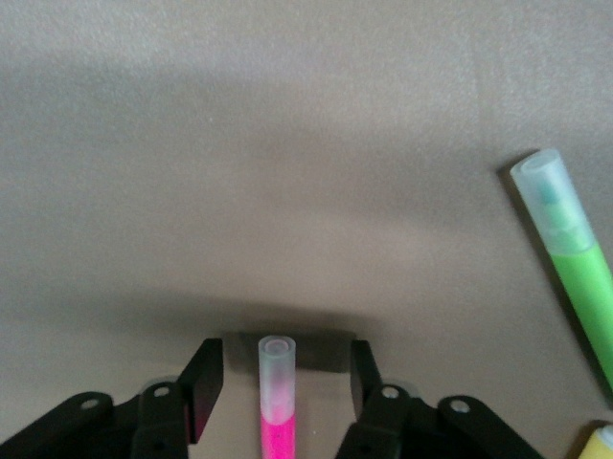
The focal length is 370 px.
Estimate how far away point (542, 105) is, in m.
0.123
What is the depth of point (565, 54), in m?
0.118
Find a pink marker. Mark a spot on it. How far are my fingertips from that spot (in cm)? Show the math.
Where the fingertips would meet: pixel (286, 373), depth ≈ 16.4 cm
Pink marker: pixel (275, 421), depth ≈ 16.4 cm
Ahead = object depth - fingertip depth = 16.4 - 16.4 = 0.0 cm
Right of the fingertips ≈ -0.5 cm
Down from the fingertips ≈ 2.1 cm
Straight-line distance = √(ahead² + right² + down²) = √(0.0² + (-0.5)² + 2.1²) = 2.2 cm
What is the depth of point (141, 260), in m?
0.151
